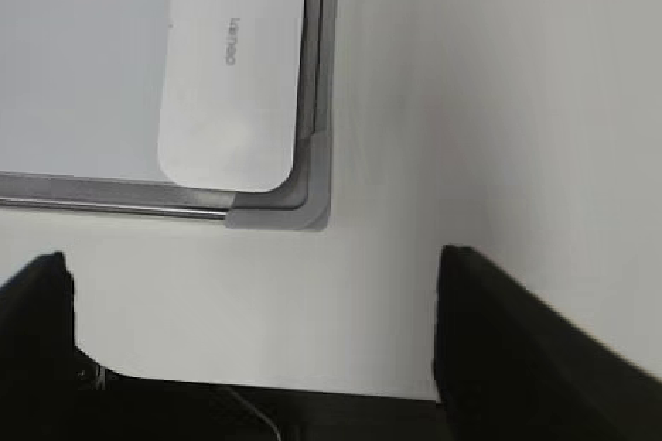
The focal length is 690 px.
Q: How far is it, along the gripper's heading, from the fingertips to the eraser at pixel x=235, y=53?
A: about 7.9 in
